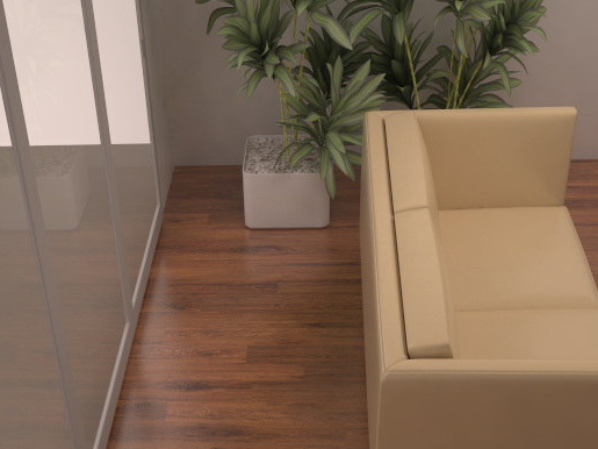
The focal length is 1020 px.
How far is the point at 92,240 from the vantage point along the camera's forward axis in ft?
12.0

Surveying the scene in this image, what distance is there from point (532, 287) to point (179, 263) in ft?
5.74

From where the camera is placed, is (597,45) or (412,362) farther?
(597,45)

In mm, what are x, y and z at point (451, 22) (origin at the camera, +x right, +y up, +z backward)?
(750, 991, -5406)

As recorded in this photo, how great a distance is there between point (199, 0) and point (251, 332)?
4.99 feet

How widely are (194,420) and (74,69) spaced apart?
1411 millimetres

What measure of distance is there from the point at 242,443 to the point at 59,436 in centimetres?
90

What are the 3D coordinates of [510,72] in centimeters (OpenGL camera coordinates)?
(100, 71, -517)

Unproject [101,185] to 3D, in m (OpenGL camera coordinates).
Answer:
(-0.74, 0.15, -3.85)

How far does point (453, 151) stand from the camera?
14.6 ft

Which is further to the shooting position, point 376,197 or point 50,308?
point 376,197

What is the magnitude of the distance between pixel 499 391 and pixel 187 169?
10.4 ft

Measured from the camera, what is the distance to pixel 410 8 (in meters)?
4.89

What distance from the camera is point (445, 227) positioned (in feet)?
14.4

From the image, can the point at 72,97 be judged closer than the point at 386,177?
Yes

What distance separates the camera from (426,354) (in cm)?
301

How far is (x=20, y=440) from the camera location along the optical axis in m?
2.72

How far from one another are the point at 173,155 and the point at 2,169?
314 centimetres

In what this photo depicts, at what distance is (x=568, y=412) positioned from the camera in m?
3.00

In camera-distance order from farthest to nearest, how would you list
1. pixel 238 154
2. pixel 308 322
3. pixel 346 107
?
pixel 238 154, pixel 346 107, pixel 308 322

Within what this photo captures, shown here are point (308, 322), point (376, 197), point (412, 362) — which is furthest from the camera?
point (308, 322)

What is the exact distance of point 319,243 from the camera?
5084 millimetres

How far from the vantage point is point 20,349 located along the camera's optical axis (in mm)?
2749
